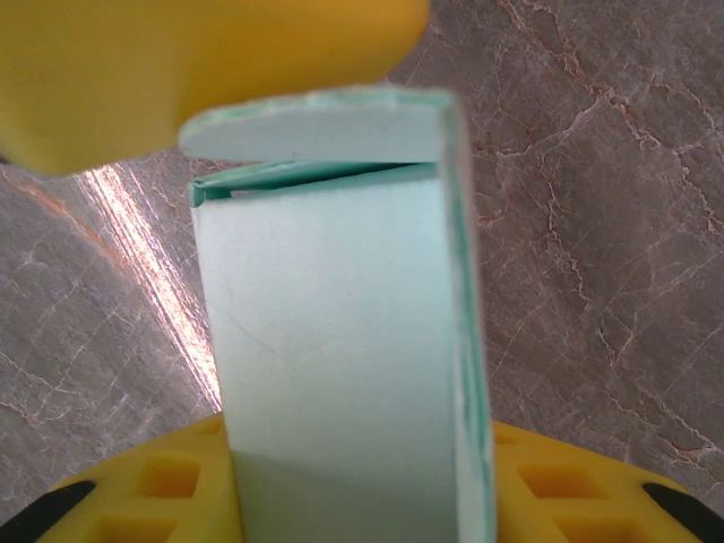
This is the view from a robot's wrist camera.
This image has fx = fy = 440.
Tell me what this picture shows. A pale box with teal edges and an open top flap sits between yellow gripper fingers, above a grey-brown marbled surface with light veins.
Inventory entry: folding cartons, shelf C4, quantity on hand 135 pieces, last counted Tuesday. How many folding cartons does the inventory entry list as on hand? The entry lists 135 pieces on hand.
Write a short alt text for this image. A pale open-flapped box between yellow gripper fingers over a dark marbled surface.
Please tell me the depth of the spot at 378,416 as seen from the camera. 6.6 cm
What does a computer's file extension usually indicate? The file's type or format
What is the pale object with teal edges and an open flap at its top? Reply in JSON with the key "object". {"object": "small cardboard box"}
